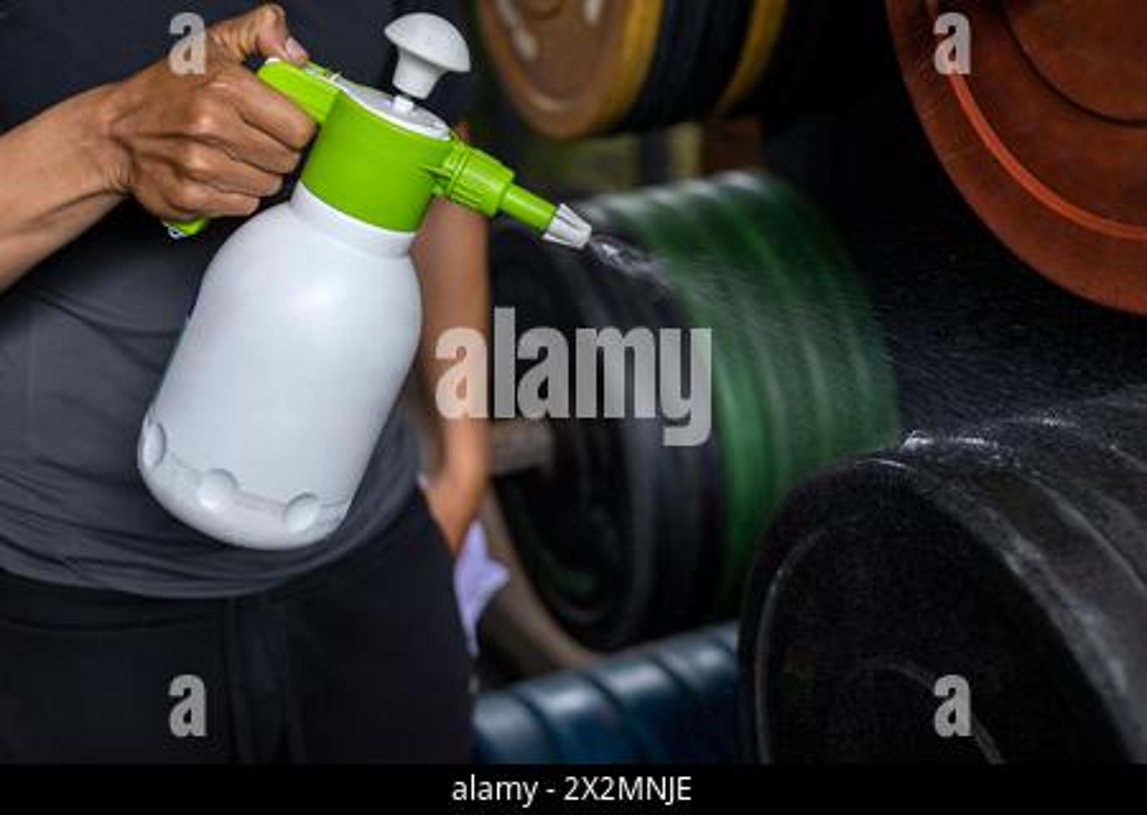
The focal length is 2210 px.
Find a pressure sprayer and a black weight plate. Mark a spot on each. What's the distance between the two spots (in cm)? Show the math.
Pressure sprayer: pixel (322, 309), depth ≈ 127.4 cm
Black weight plate: pixel (671, 459), depth ≈ 210.0 cm
Difference in the image plane ≈ 26.0 cm
Depth difference = 210.0 − 127.4 = 82.6 cm
Distance = √(difference in the image plane² + depth difference²) = √(26.0² + 82.6²) = 86.6 cm
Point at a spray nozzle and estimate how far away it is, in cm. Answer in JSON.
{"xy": [508, 197], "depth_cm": 128.5}
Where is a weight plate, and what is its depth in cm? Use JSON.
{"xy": [584, 474], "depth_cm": 221.0}
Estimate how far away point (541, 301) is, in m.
2.214
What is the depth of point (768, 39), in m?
1.975
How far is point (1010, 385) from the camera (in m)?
1.505
